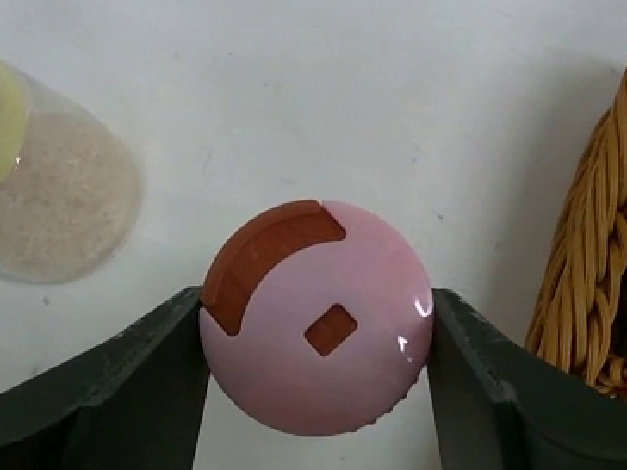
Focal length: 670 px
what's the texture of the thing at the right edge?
It has a woven, braided wicker texture.
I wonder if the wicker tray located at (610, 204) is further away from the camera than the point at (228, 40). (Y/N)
N
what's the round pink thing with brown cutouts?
It looks like the cap of a shaker or spice container, seen from above.
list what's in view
pink-and-brown round cap, black gripper fingers, part of a clear container, woven basket edge, white surface
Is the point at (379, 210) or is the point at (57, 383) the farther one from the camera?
The point at (379, 210)
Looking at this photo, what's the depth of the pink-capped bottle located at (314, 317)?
0.128 metres
